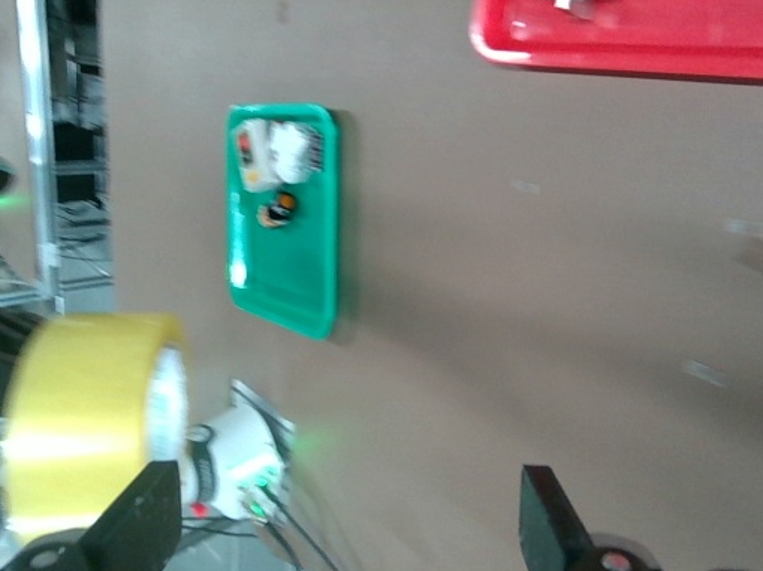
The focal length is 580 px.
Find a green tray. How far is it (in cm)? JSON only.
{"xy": [282, 271], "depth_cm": 92.4}
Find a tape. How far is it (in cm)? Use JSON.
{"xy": [96, 399], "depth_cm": 24.8}
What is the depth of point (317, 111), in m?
0.771
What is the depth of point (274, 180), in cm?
84.7
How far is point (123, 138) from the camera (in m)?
1.299
